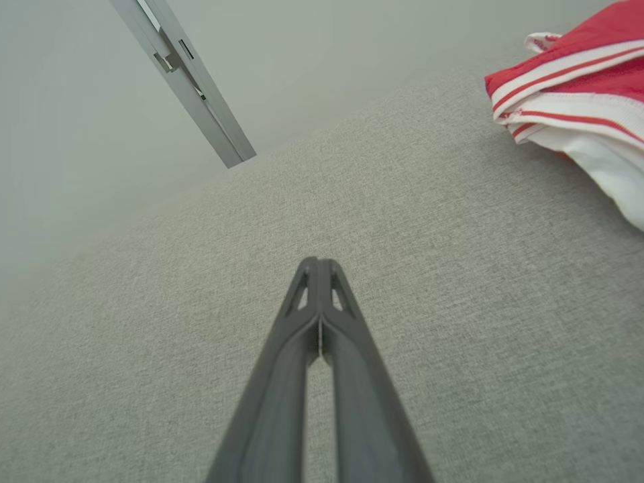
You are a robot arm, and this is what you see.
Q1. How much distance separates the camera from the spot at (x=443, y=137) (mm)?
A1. The camera is 272 millimeters from the spot at (x=443, y=137).

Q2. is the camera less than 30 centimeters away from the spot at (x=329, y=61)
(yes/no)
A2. no

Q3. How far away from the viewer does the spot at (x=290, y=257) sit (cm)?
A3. Its depth is about 24.0 centimeters.

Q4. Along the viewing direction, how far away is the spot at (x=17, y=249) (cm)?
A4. Around 77.7 centimeters.

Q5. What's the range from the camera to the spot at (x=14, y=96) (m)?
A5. I'd estimate 0.581 meters.

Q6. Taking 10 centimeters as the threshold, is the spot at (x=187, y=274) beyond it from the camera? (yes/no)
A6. yes

